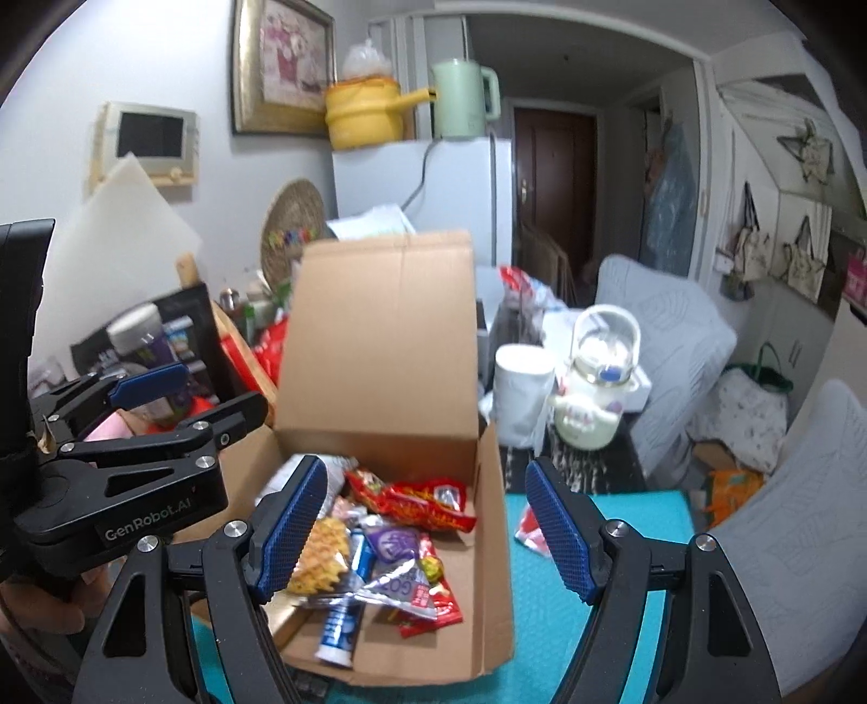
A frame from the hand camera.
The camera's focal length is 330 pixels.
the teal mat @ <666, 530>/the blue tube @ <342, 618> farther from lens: The teal mat
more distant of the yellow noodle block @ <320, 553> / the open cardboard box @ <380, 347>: The open cardboard box
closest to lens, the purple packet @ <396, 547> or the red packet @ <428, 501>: The purple packet
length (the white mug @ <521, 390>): 143 millimeters
